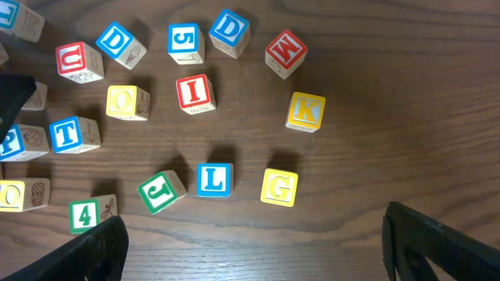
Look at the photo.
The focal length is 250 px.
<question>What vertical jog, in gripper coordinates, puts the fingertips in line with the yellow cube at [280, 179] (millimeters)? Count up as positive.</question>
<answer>-57</answer>
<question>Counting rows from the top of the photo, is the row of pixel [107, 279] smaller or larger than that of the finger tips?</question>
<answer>larger</answer>
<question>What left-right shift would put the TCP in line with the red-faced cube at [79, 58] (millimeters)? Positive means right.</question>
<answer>-171</answer>
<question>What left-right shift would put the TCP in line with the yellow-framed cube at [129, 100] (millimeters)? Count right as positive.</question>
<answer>-116</answer>
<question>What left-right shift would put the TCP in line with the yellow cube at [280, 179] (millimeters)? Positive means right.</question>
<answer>29</answer>
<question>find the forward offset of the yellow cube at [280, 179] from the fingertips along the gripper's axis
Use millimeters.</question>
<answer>121</answer>
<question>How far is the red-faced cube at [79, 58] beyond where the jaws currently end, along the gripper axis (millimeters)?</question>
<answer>191</answer>
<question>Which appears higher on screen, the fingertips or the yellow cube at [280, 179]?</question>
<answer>the yellow cube at [280, 179]</answer>
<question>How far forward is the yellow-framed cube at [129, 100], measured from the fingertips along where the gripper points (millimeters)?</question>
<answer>167</answer>
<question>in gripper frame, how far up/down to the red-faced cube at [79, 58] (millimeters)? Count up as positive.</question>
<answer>40</answer>
